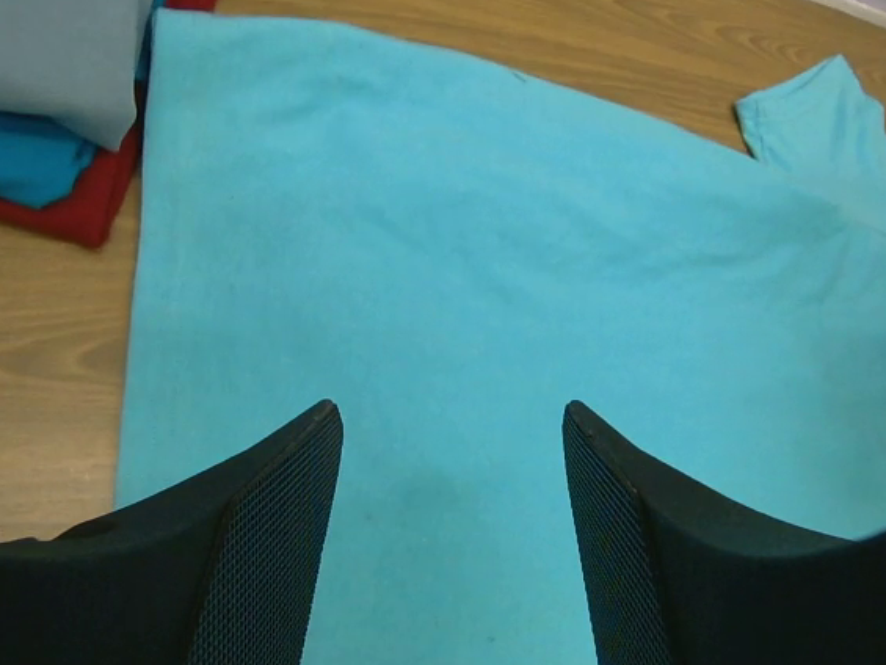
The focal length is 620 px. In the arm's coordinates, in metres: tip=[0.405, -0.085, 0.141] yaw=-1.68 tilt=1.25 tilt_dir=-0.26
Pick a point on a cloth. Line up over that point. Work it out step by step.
Cloth: at (447, 243)
Spot straight below the gripper: (340, 473)
Gap right in the image ≈ 0.044 m
Gap up in the image ≈ 0.112 m
Image right, in the arm's axes = (cos(yaw), sin(yaw)) = (cos(-1.68), sin(-1.68)) = (-0.109, -0.994)
Image up, in the arm's axes = (-sin(yaw), cos(yaw)) = (0.994, -0.109)
Move = gap right × image right + gap up × image up = 0.044 × (-0.109, -0.994) + 0.112 × (0.994, -0.109) = (0.107, -0.056) m
New position = tip + move = (0.405, -0.085) + (0.107, -0.056) = (0.512, -0.141) m
Distance to move = √(0.107² + (-0.056)²) = 0.121 m
Lined up already (within 0.02 m)? 0.121 ≥ 0.02, so no
